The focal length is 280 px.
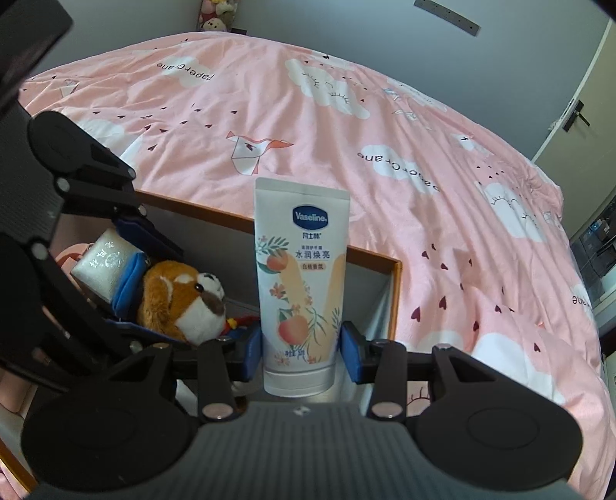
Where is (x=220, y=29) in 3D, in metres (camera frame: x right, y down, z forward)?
(-0.584, -1.644, 1.521)

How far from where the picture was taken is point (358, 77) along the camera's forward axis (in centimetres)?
80.2

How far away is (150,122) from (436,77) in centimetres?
178.2

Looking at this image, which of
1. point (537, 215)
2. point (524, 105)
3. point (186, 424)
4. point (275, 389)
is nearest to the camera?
point (186, 424)

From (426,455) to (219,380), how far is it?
5.3 centimetres

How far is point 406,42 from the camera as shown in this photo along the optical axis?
1356 millimetres

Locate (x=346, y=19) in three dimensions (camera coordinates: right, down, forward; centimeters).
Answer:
(28.7, -155.2, 137.6)

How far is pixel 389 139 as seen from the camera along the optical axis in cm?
55.5

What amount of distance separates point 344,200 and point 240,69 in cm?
61.5

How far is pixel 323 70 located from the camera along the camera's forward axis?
0.644 meters

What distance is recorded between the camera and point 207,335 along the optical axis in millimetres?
172

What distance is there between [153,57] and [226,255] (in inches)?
29.01

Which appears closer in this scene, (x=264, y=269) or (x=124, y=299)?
(x=264, y=269)

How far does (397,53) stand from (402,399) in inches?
79.16

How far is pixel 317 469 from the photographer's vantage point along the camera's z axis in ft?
0.127

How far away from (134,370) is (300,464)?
0.204ft

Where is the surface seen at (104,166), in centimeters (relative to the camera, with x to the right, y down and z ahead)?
(-11.4, -5.3, 13.2)

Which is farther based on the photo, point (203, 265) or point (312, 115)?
point (312, 115)

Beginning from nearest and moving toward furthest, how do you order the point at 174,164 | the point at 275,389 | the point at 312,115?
the point at 275,389 → the point at 174,164 → the point at 312,115

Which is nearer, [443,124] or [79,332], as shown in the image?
[79,332]

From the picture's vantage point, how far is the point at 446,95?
4.861ft

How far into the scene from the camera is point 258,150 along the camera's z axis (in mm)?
397

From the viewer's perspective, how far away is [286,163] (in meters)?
0.394
